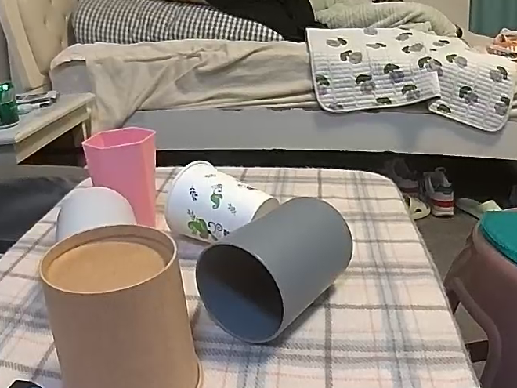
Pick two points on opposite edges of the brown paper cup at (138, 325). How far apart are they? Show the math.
Actual span ≈ 7.1 cm
Opposite edges: (55, 342), (188, 316)
Span in pixels = √((188 - 55)² + (342 - 316)²) = 136 px
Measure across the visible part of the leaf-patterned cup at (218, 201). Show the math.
Actual span ≈ 6.1 cm
Opposite edges: (198, 240), (232, 176)
Span in pixels = √((232 - 198)² + (240 - 176)²) = 72 px
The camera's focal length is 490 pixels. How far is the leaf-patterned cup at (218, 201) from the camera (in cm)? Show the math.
Distance from the camera = focal length × actual span / span in pixels = 490 × 6.1 / 72 = 41.5 cm
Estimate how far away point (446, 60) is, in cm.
137.0
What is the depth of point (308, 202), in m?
0.35
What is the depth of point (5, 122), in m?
1.06
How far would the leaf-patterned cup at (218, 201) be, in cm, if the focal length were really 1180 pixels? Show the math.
Distance from the camera = focal length × actual span / span in pixels = 1180 × 6.1 / 72 = 100.0 cm
